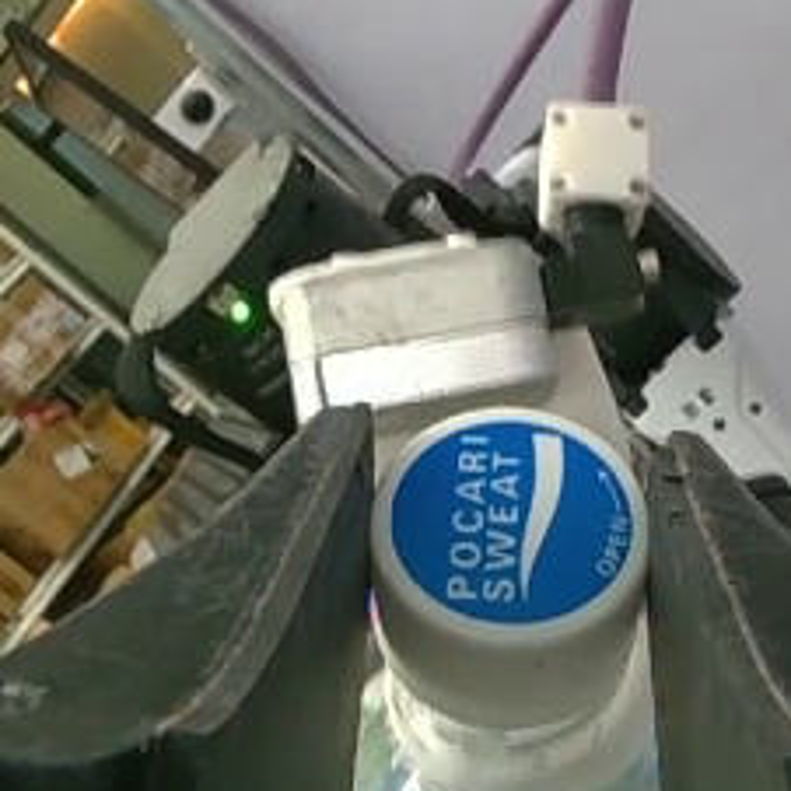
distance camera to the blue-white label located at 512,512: 5.4 in.
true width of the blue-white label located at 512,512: 0.9 in.
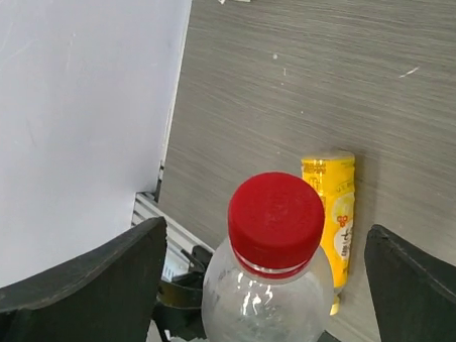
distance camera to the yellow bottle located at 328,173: 18.7 in.
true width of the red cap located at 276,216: 1.2 in.
